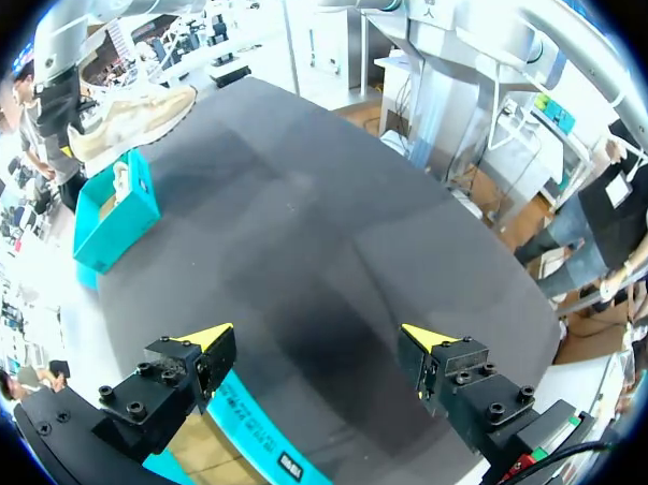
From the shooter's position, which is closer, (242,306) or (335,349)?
(335,349)

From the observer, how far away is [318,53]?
2.43 metres

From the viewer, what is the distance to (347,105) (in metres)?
1.83

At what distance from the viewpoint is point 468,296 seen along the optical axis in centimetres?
39.9

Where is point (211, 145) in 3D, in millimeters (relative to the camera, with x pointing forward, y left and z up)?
(653, 380, 331)

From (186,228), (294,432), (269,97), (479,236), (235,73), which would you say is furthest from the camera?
(235,73)

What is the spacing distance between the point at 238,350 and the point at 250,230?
0.26 metres

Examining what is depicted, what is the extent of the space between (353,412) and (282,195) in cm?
49.1

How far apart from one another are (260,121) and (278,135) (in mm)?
127

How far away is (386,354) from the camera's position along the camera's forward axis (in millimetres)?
366

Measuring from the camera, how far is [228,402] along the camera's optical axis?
260mm

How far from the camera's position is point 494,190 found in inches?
57.78

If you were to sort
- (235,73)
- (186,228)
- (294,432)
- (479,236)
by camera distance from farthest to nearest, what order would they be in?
(235,73), (186,228), (479,236), (294,432)

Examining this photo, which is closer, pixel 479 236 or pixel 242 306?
pixel 242 306

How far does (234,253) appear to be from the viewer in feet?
1.54

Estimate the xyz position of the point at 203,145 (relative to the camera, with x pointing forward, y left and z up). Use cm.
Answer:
(66.0, 41.6, 33.9)

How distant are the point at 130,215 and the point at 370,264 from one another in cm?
61.7

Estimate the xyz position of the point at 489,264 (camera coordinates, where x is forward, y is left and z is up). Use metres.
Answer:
(0.425, -0.385, -0.051)

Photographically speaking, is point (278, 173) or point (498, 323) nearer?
point (498, 323)

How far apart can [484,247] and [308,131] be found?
0.59 meters

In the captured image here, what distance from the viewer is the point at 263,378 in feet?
1.16

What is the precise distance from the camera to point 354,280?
431 mm

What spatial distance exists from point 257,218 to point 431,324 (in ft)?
1.43
